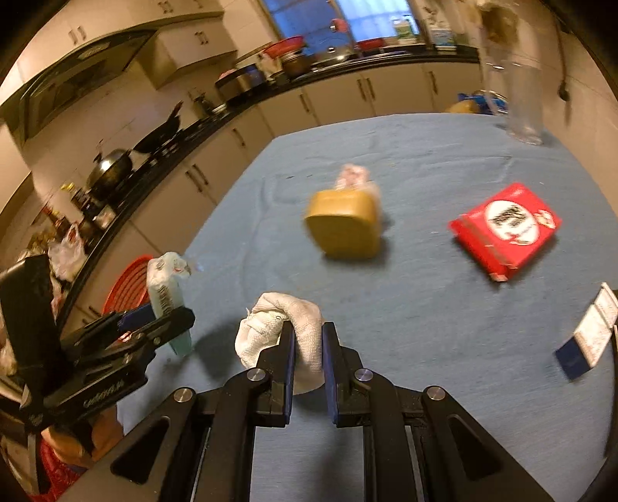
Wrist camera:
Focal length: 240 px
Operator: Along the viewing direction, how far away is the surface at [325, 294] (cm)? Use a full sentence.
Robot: From the lens, the surface at [325, 294] is about 21.6 cm away.
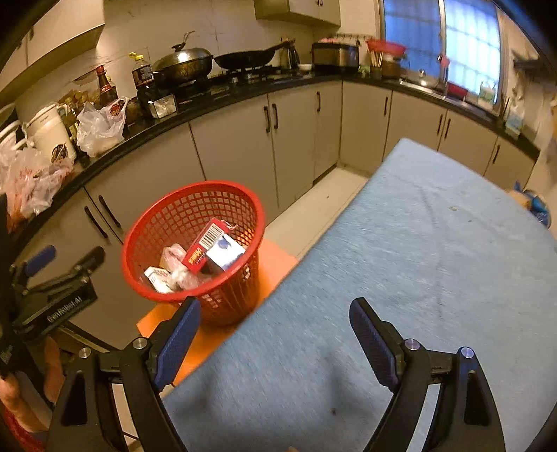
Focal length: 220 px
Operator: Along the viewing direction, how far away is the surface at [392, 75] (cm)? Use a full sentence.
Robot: From the lens, the surface at [392, 75] is about 114.5 cm away.
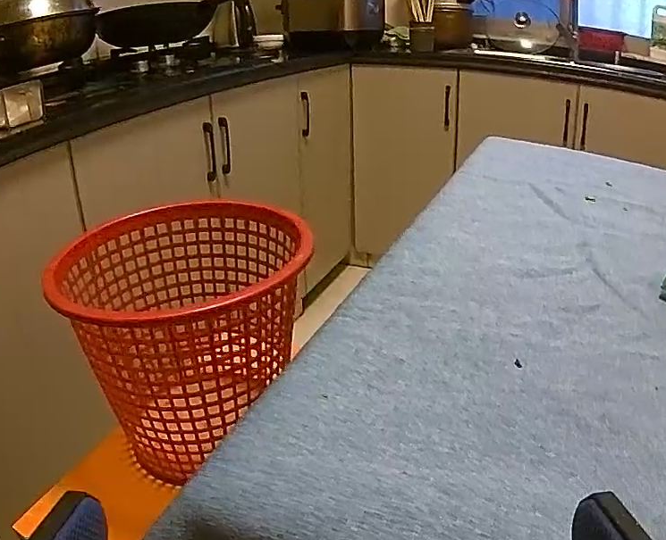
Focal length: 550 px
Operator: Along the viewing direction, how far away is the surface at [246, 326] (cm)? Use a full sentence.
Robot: From the lens, the surface at [246, 326] is about 35.0 cm away.
